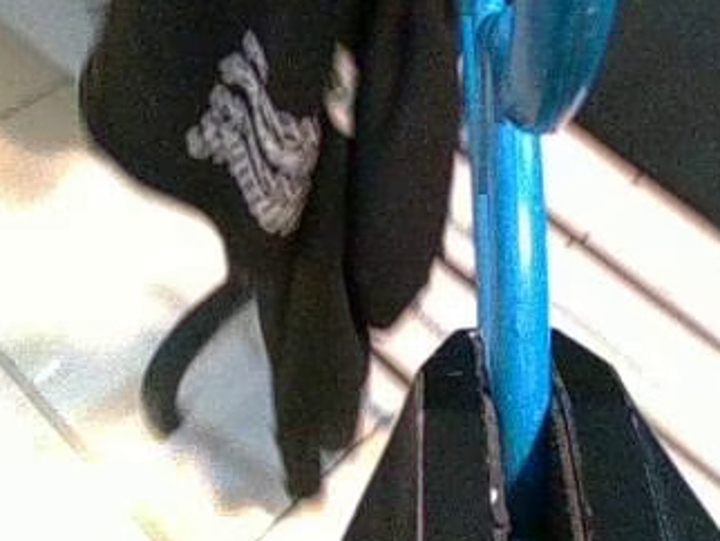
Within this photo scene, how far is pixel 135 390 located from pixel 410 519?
0.869 m

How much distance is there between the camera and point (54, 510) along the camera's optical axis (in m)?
0.852

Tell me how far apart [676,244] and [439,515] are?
3.243 ft

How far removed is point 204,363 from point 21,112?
39.0 cm

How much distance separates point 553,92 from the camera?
0.211ft

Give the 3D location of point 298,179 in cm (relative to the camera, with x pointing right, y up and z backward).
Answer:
(-2.4, 3.6, -35.8)

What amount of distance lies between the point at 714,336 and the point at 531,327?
93.2 cm

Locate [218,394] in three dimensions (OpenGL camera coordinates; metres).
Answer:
(-0.140, -0.122, -0.906)

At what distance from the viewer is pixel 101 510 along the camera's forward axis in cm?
85.4

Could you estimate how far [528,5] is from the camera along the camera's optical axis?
0.060 meters

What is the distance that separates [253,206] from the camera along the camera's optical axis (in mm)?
369

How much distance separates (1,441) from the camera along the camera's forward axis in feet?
2.892

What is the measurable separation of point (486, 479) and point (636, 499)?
0.041ft

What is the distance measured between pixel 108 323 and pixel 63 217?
139 millimetres

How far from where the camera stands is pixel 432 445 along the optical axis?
0.258ft

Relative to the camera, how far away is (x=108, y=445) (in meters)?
0.882

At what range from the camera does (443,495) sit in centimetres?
7.4

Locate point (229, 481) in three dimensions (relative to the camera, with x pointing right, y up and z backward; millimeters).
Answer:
(-123, -199, -866)
